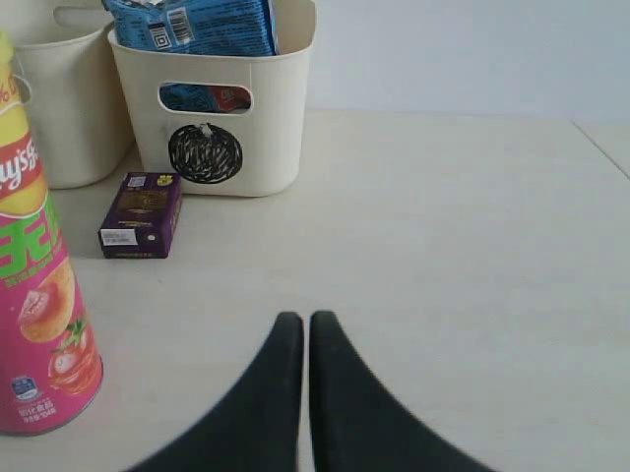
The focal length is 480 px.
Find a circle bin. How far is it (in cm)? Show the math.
Position in the image: (263, 135)
Edges: (133, 124), (305, 91)
Size in the image = sqrt((305 - 133)**2 + (124 - 91)**2) = 175 px
Real size ~ 15.6 cm
Depth = focal length * real size / size in the image = 480 * 15.6 / 175 = 42.8 cm
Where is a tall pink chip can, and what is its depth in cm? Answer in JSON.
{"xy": [51, 368], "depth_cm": 25.3}
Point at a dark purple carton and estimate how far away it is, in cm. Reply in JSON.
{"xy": [136, 230], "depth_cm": 38.2}
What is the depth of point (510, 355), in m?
0.331
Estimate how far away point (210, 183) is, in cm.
46.0
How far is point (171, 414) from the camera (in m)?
0.287
